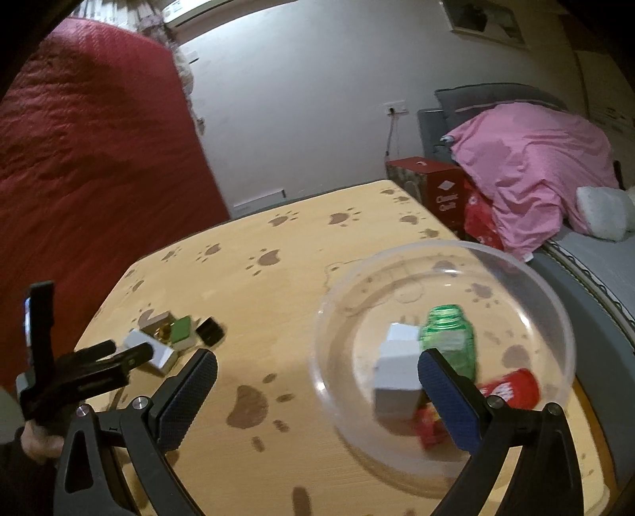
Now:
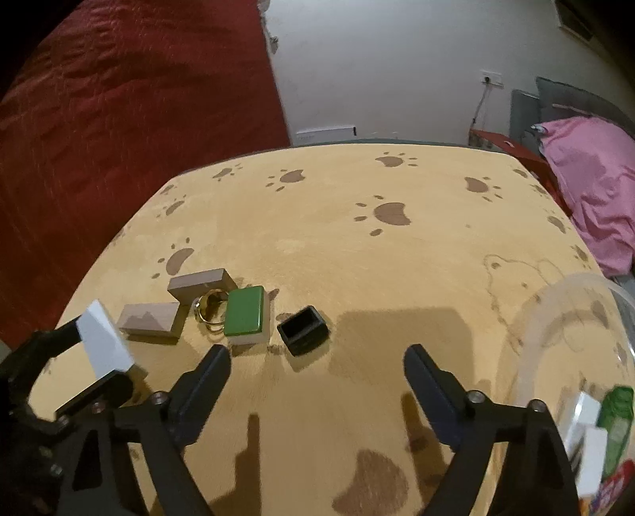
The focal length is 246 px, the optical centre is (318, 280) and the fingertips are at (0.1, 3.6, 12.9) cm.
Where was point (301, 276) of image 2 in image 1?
[213, 308]
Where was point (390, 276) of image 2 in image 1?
[261, 295]
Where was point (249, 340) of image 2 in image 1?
[185, 346]
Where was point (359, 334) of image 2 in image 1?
[240, 329]
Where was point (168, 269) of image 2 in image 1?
[139, 324]
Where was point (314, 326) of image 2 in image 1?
[211, 325]
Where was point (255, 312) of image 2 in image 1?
[185, 328]
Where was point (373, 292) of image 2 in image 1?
[250, 306]
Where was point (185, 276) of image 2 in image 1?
[148, 320]
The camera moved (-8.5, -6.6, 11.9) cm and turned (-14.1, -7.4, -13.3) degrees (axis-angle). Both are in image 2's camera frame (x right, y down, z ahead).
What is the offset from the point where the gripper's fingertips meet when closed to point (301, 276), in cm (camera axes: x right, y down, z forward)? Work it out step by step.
Match in image 1: (213, 308)
Lens distortion: too large to triangulate
Depth by eye ≈ 20.5 cm
Right of the camera = (x − centre x) × depth / focal length = (301 − 318) × 20.5 / 246 = -1.4 cm
Down from the camera = (y − centre y) × depth / focal length = (276 − 280) × 20.5 / 246 = -0.3 cm
Offset = (right, down, depth) − fingertips = (-1.4, -0.3, 20.5) − (0.1, 3.6, 12.9) = (-1.5, -3.9, 7.6) cm
If I closed now, would that point be between the fingertips? no
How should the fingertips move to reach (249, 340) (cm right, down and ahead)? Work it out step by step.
Match in image 1: (185, 346)
Lens distortion: large, but it has little effect on this depth
Without the rotation = (185, 346) rotated by (14.1, 7.4, 13.3) degrees = (222, 256)
Parallax in y = 256 − 340 = -84 px
Pixels from centre = 256 − 280 = -24 px
Depth = (focal length × move down − pixels from centre × move ahead) / parallax = (246 × (-6.6) − (-24) × 11.9) / (-84) = (-1623.6 − (-285.6)) / (-84) = -1338 / (-84) = 15.9 cm
Right of the camera ≈ -4.7 cm
Down from the camera ≈ 4.1 cm
Offset = (right, down, depth) − fingertips = (-4.7, 4.1, 15.9) − (0.1, 3.6, 12.9) = (-4.8, 0.5, 3.0) cm
If I closed now, would that point be between the fingertips? no
